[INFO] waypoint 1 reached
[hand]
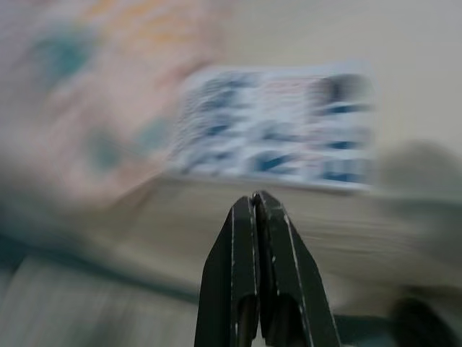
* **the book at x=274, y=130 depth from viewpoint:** 30.6 centimetres
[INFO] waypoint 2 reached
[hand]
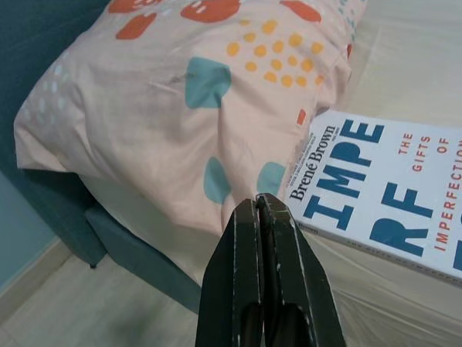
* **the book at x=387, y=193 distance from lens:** 27.8 centimetres
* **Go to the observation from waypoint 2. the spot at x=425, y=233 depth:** 25.0 centimetres
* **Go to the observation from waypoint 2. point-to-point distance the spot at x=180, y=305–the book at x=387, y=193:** 53.0 centimetres
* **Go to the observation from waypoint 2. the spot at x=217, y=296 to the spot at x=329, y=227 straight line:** 22.6 centimetres
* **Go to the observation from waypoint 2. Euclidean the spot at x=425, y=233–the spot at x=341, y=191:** 7.6 centimetres
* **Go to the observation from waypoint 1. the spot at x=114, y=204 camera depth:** 27.3 centimetres
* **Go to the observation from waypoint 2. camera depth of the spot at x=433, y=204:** 26.1 centimetres
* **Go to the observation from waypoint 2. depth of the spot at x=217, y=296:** 6.9 centimetres
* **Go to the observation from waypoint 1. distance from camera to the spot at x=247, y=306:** 6.6 centimetres
